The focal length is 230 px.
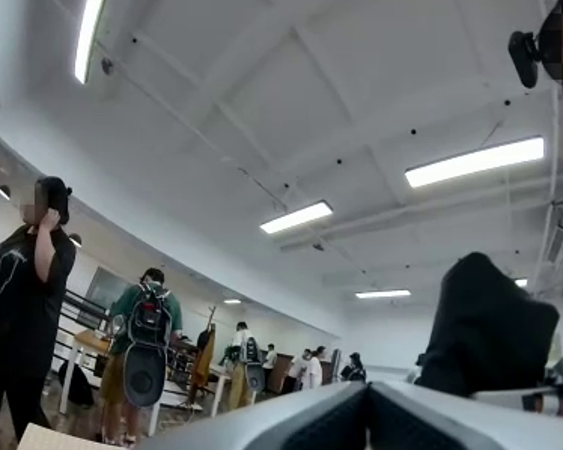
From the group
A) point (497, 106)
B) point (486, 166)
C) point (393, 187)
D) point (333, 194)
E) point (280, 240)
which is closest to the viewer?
point (486, 166)

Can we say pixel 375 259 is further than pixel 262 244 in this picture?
No

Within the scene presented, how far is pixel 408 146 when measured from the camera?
236.7 centimetres

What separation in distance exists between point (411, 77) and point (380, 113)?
1.683 ft

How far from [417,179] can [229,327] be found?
6.597 metres

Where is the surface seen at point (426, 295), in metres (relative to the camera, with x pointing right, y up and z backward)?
(3.123, -1.511, -4.089)

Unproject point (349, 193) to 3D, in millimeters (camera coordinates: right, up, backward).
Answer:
(979, 489, -3273)

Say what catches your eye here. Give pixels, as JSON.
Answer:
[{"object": "garment", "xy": [488, 325]}]

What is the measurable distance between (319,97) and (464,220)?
2561 mm

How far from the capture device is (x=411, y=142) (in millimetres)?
2312

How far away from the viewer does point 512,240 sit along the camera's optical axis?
7.592ft

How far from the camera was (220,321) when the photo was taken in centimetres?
659.2

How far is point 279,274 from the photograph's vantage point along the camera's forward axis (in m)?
4.696

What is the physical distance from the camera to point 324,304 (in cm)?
518.3

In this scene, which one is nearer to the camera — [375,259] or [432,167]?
[432,167]

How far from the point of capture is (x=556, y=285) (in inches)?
81.87

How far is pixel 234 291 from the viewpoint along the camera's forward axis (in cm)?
402.5

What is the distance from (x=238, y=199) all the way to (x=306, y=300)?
256.2cm
